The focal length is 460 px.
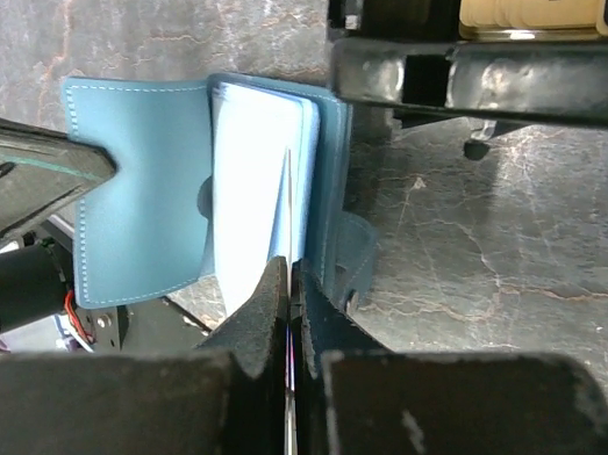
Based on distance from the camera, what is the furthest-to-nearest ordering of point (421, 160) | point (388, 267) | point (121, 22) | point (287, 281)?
point (121, 22)
point (388, 267)
point (421, 160)
point (287, 281)

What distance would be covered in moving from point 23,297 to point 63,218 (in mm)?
76

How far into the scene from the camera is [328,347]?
0.080m

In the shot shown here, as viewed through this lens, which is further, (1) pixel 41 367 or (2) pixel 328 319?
(2) pixel 328 319

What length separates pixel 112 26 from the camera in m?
0.260

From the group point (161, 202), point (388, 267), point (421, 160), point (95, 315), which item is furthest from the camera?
point (95, 315)

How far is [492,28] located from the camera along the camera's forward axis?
117 mm

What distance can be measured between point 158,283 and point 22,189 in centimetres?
7.1

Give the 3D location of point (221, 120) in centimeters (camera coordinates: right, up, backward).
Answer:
(-3.5, 4.6, -19.1)

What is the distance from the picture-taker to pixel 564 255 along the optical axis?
0.132m

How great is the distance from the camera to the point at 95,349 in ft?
1.264

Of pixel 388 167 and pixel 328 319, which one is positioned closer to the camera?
pixel 328 319

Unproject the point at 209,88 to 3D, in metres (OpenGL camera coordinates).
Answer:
(-0.041, 0.060, -0.195)

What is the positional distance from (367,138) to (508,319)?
7.7cm

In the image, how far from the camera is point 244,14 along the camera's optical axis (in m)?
0.189

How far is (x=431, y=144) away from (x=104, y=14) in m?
0.219

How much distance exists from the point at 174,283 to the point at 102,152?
0.072 meters

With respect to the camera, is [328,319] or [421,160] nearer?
[328,319]

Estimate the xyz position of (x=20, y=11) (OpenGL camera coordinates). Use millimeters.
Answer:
(-219, 168, -340)

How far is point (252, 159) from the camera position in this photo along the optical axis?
17.5cm

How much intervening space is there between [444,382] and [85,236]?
18.9 centimetres

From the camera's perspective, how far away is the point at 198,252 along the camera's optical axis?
220mm

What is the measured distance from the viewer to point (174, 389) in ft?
0.107
